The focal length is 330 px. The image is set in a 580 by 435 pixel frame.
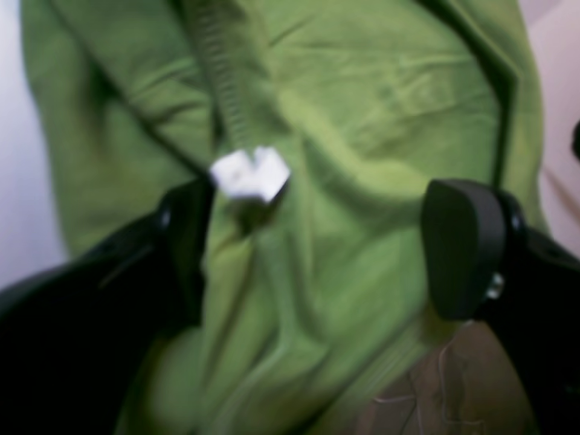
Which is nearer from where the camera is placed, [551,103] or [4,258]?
[4,258]

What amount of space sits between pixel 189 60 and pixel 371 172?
71 millimetres

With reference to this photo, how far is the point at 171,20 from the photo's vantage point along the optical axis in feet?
0.357

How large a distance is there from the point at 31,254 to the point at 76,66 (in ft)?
0.198

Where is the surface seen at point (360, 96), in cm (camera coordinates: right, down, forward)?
(2.8, -4.7, 12.5)

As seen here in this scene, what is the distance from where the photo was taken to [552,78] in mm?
253

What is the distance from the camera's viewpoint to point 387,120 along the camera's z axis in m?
0.126

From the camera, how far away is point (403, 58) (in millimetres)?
130

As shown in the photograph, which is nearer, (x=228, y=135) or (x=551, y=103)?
(x=228, y=135)

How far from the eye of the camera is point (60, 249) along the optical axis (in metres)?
0.113

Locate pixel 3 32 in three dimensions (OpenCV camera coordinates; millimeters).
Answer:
(-91, -60, 115)

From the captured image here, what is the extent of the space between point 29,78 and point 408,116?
0.130 metres

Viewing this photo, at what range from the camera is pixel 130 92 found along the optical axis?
10.8 cm

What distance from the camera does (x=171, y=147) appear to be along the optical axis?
4.31 inches

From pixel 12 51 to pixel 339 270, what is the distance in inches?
5.10

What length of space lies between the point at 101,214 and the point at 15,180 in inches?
1.27

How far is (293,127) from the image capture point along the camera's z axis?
11.4 cm

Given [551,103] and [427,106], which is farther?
[551,103]

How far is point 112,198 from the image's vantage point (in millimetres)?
104

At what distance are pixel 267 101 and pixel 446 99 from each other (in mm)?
76

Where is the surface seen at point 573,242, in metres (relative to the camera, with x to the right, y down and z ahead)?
(0.228, 0.020, 0.237)
